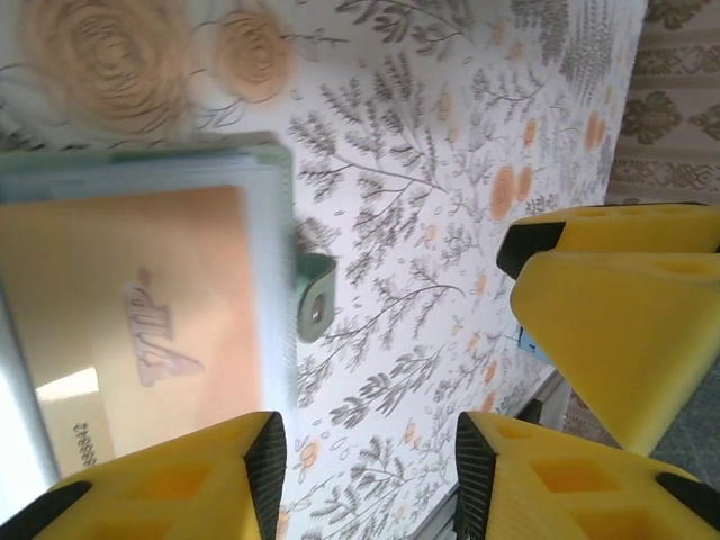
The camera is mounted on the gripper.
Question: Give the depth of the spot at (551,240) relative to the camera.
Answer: around 5.0 in

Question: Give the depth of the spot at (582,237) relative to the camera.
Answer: around 4.9 in

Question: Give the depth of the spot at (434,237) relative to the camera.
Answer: around 9.9 in

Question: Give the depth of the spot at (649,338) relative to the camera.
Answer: around 3.0 in

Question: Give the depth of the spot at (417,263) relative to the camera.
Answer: around 9.7 in

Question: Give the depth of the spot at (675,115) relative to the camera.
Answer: around 22.1 in

